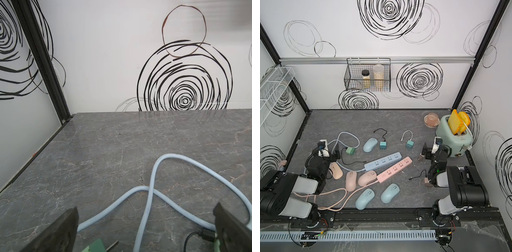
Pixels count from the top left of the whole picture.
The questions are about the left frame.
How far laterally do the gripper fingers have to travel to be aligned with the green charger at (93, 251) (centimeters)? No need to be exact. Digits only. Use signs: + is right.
-6
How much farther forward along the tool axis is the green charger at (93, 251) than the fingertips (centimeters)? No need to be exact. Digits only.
3
